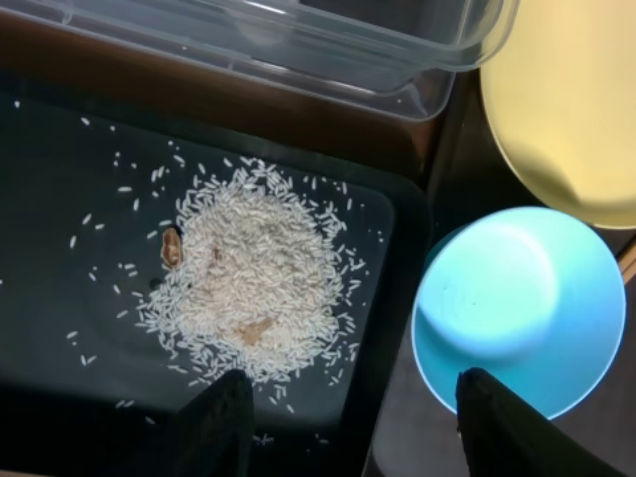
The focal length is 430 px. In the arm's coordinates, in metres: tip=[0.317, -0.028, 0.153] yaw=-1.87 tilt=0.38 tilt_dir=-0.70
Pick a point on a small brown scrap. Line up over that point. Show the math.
Small brown scrap: pixel (172, 252)
Going straight down, the gripper lands at: (308, 268)
Error right in the image ≈ -0.076 m
Error up in the image ≈ 0.009 m
Image right, in the arm's axes = (cos(yaw), sin(yaw)) = (cos(-1.87), sin(-1.87)) = (-0.295, -0.956)
Image up, in the arm's axes = (-sin(yaw), cos(yaw)) = (0.956, -0.295)
Move = error right · image right + error up · image up = -0.076 · (-0.295, -0.956) + 0.009 · (0.956, -0.295) = (0.031, 0.070) m
Goal = tip + move = (0.317, -0.028) + (0.031, 0.070) = (0.348, 0.042) m
Length of the move = √(0.031² + 0.070²) = 0.077 m
Already lined up (within 0.02 m)? 0.077 ≥ 0.02, so no
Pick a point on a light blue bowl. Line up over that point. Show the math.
Light blue bowl: pixel (521, 302)
Going straight down, the gripper lands at: (308, 268)
Error right in the image ≈ 0.133 m
Error up in the image ≈ -0.024 m
Image right, in the arm's axes = (cos(yaw), sin(yaw)) = (cos(-1.87), sin(-1.87)) = (-0.295, -0.956)
Image up, in the arm's axes = (-sin(yaw), cos(yaw)) = (0.956, -0.295)
Move = error right · image right + error up · image up = 0.133 · (-0.295, -0.956) + (-0.024) · (0.956, -0.295) = (-0.062, -0.120) m
Goal = tip + move = (0.317, -0.028) + (-0.062, -0.120) = (0.255, -0.148) m
Length of the move = √((-0.062)² + (-0.120)²) = 0.135 m
Already lined up (within 0.02 m)? 0.135 ≥ 0.02, so no
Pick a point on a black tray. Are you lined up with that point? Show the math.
Black tray: pixel (20, 171)
Going straight down, the gripper lands at: (308, 268)
Error right in the image ≈ -0.153 m
Error up in the image ≈ 0.053 m
Image right, in the arm's axes = (cos(yaw), sin(yaw)) = (cos(-1.87), sin(-1.87)) = (-0.295, -0.956)
Image up, in the arm's axes = (-sin(yaw), cos(yaw)) = (0.956, -0.295)
Move = error right · image right + error up · image up = -0.153 · (-0.295, -0.956) + 0.053 · (0.956, -0.295) = (0.096, 0.131) m
Goal = tip + move = (0.317, -0.028) + (0.096, 0.131) = (0.413, 0.103) m
Length of the move = √(0.096² + 0.131²) = 0.162 m
Lined up (within 0.02 m)? 0.162 ≥ 0.02, so no
